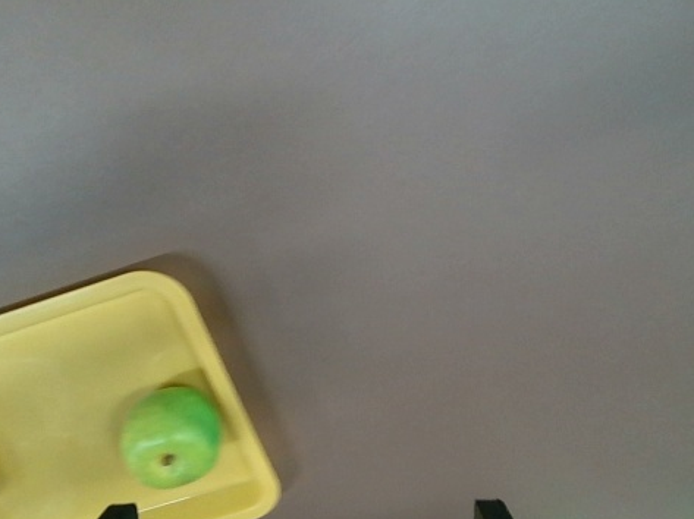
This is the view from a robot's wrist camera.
Checking: how far is the apple from my camera right now?
A) 31 inches
B) 54 inches
C) 10 inches
D) 17 inches
Answer: D
narrower than 1.3 inches, the apple?
A) Yes
B) No
Answer: B
For this image, determine the depth of the tray.
A) 9 inches
B) 19 inches
Answer: B
